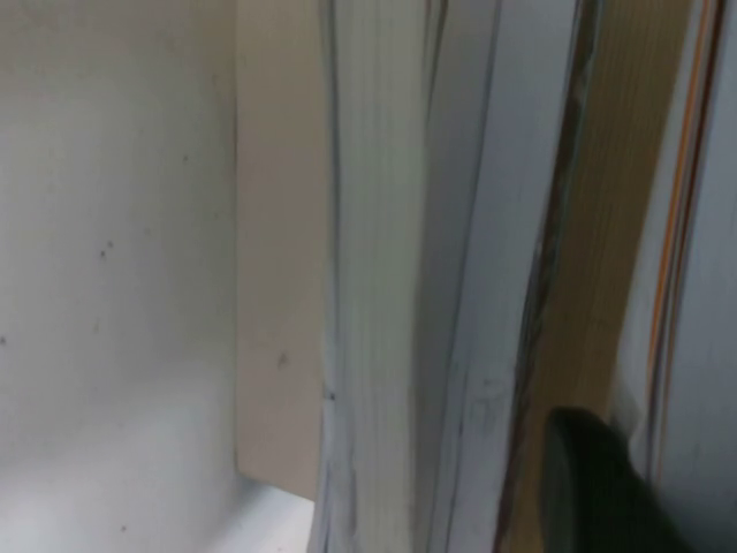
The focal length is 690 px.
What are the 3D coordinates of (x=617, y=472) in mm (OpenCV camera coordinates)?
(32, 24, 90)

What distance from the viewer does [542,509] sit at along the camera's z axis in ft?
0.38

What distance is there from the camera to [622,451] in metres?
0.10

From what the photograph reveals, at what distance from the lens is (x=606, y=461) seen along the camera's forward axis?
3.65 inches

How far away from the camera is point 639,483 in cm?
8.8

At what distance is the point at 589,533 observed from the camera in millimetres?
77

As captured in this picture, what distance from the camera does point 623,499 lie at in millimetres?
84

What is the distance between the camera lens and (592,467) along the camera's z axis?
0.09 m

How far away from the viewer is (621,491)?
8.6cm

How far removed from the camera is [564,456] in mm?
97
